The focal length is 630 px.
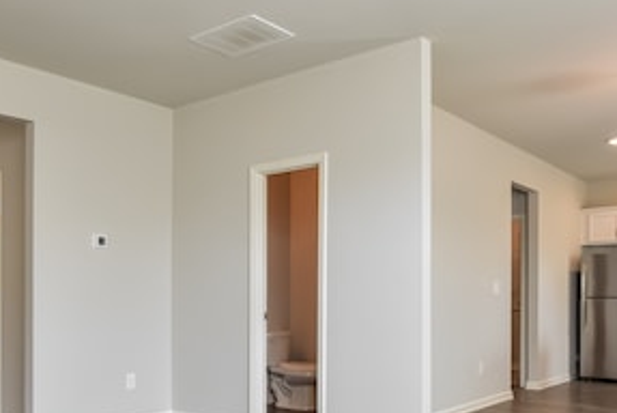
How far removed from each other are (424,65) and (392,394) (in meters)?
2.09

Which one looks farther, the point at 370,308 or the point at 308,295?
the point at 308,295

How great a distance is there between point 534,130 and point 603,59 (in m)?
1.85

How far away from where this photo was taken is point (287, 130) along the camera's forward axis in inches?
187

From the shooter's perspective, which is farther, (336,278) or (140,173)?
(140,173)

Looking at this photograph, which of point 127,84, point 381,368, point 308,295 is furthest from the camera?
point 308,295

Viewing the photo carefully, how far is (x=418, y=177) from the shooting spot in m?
4.04

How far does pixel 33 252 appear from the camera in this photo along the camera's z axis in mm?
4422

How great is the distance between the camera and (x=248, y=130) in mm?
4985

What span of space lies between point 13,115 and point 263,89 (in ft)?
5.87

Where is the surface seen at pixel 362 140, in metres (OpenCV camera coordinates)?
(0.35, -0.42, 4.32)

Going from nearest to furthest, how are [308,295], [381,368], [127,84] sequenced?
[381,368] < [127,84] < [308,295]

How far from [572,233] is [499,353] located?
9.18 feet

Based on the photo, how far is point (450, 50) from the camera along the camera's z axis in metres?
4.33

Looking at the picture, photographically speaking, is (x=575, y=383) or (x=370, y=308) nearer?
(x=370, y=308)

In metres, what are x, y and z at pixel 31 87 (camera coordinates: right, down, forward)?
(-1.98, -0.83, 4.59)

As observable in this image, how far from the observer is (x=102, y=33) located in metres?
3.99

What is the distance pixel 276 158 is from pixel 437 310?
189cm

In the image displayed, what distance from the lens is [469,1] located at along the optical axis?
11.9ft

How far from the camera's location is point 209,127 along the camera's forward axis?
526 cm

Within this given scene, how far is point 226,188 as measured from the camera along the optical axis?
5.06 meters

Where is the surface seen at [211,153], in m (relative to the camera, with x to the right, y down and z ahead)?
(-0.79, -0.41, 5.21)

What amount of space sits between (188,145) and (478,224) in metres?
2.81
